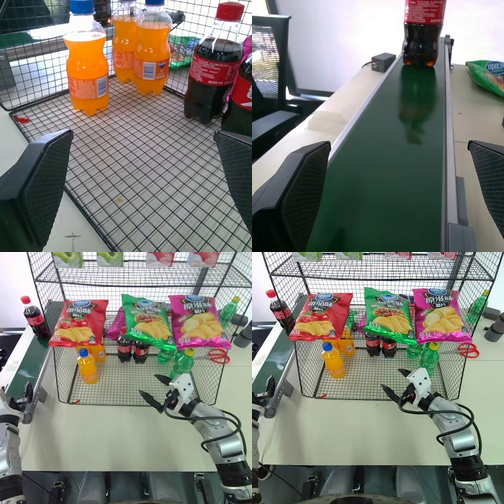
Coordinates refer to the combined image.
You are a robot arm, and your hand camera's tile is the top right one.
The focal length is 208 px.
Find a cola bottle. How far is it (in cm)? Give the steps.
Position in the image: (423, 31)
Edges: (404, 31), (440, 33)
Size in the image = √((440 − 404)² + (33 − 31)²) = 36 px
True size ≈ 5.4 cm
Distance from the camera = focal length × true size ÷ size in the image = 208 × 5.4 ÷ 36 = 31.2 cm
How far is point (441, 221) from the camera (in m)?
0.110
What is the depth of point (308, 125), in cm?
33.5
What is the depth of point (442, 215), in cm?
11.3
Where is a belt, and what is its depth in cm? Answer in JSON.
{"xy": [391, 158], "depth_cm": 15.0}
